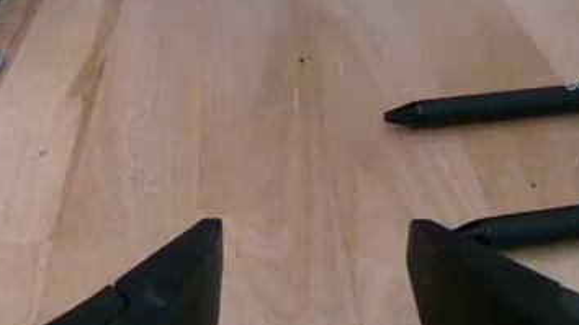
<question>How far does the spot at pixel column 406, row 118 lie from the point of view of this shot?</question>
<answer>That's 19.3 centimeters.</answer>
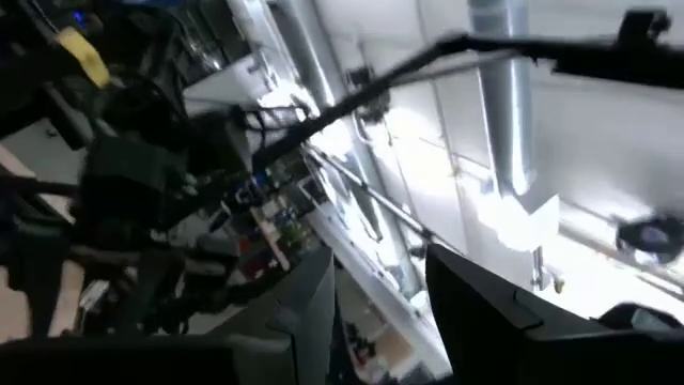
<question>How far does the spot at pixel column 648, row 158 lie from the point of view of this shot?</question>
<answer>That's 191.8 centimeters.</answer>
